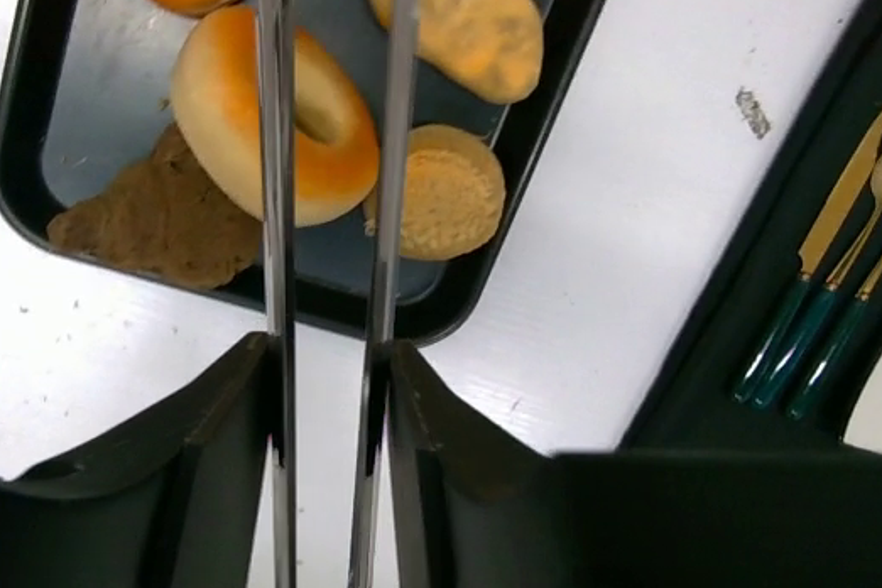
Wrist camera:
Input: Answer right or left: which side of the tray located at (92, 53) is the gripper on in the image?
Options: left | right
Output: right
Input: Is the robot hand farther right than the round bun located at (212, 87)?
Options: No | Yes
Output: Yes
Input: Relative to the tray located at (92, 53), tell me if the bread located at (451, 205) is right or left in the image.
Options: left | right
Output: right
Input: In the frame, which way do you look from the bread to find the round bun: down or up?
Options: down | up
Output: up
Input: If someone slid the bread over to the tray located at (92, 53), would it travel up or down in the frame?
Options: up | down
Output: up
